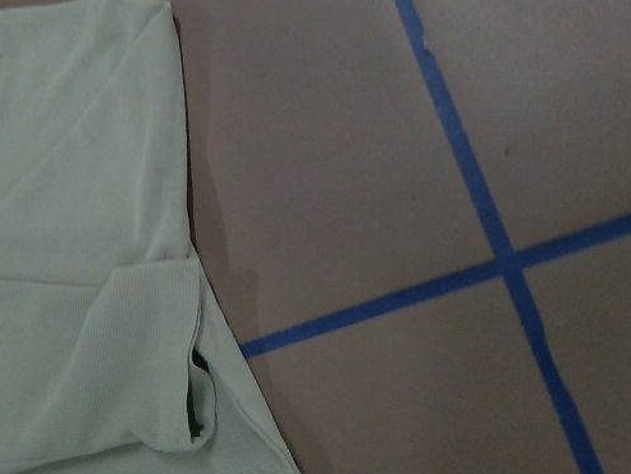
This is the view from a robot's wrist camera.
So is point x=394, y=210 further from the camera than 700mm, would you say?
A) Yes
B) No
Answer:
B)
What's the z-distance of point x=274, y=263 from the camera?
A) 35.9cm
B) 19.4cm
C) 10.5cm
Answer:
A)
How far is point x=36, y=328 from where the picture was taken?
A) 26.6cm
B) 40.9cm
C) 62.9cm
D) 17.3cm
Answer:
B)
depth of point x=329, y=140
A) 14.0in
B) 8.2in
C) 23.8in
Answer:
A)
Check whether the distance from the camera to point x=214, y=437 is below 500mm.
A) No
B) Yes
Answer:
B)
